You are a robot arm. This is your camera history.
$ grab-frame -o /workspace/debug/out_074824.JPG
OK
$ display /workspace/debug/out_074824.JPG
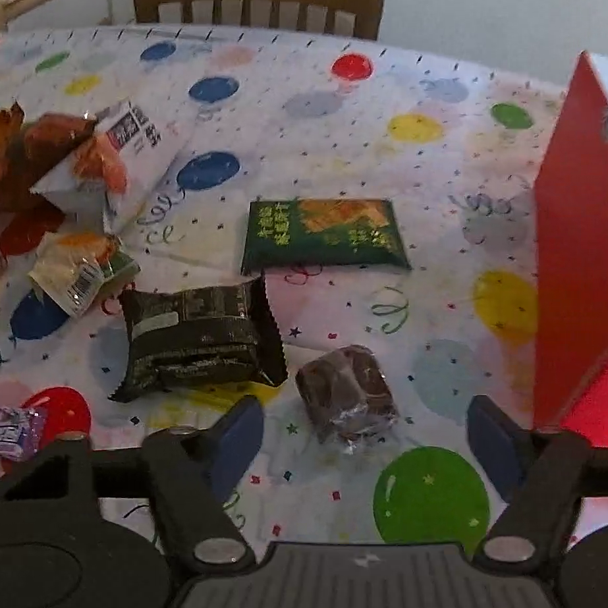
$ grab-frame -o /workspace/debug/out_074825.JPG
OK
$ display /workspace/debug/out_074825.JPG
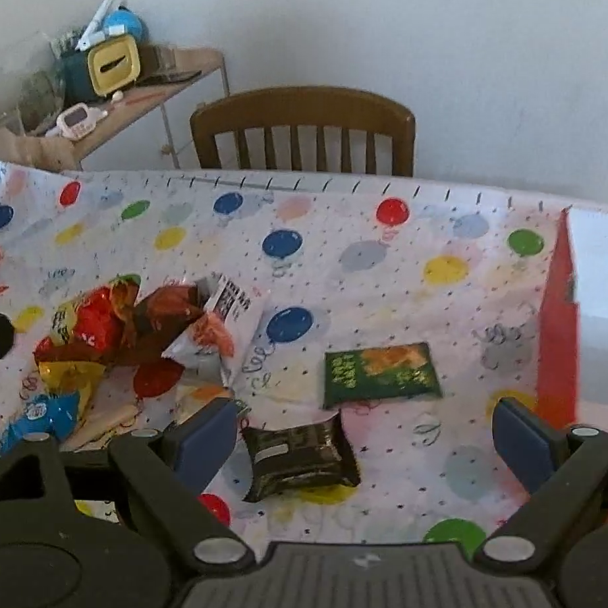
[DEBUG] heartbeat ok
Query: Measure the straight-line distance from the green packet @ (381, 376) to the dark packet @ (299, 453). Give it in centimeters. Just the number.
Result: 9.3
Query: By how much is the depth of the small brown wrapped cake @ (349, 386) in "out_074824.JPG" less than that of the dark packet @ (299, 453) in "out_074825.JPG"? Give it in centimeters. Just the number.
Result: 11.6
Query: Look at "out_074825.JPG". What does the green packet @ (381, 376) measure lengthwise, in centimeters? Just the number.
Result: 8.4
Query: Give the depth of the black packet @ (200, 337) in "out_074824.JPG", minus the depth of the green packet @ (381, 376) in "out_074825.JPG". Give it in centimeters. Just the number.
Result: -17.3
